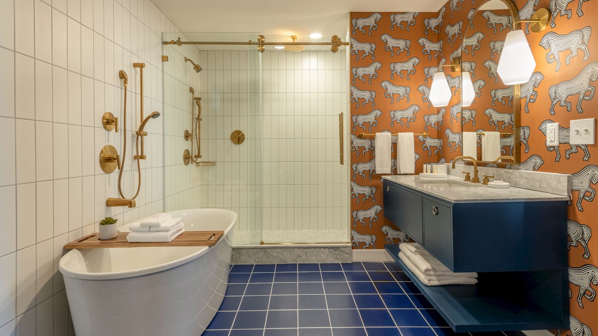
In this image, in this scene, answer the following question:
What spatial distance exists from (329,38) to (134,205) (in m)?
2.33

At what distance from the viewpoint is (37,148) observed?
4.97 feet

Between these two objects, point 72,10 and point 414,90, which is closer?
point 72,10

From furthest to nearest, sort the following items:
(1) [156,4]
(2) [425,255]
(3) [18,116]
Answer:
1. (1) [156,4]
2. (2) [425,255]
3. (3) [18,116]

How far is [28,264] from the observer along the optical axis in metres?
1.47

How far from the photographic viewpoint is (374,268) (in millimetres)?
2914

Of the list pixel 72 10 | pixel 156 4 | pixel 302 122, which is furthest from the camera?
pixel 302 122

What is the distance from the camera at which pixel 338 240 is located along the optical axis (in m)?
3.15

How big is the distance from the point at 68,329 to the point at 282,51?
9.99 feet

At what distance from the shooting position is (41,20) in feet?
5.10

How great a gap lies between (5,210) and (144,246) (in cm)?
61

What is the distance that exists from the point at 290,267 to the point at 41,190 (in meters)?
2.05

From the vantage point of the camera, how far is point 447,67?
285 centimetres

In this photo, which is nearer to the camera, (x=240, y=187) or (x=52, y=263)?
(x=52, y=263)

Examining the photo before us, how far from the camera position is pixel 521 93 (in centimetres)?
191

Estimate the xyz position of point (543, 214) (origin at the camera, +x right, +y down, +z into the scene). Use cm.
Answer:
(128, 24, 160)

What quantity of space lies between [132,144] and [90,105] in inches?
20.5

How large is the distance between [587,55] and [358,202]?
6.62 ft

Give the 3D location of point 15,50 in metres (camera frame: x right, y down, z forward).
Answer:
(-1.30, -0.54, 1.40)

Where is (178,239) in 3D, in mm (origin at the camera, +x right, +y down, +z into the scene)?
(-718, 423, 1816)

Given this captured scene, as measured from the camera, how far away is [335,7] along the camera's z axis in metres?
2.88

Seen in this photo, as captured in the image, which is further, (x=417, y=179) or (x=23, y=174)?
(x=417, y=179)

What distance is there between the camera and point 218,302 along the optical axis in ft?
6.84
